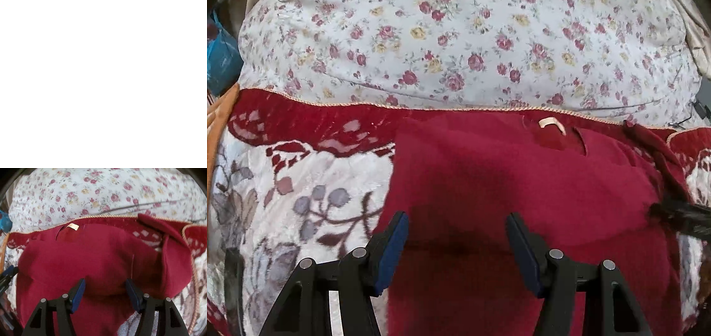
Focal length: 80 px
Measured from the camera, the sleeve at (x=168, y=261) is 10.8 cm away.
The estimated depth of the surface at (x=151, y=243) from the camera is 16.8 cm.
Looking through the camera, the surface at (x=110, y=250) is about 15.4 cm away.
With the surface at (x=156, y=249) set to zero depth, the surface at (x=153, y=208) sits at 3.1 cm.
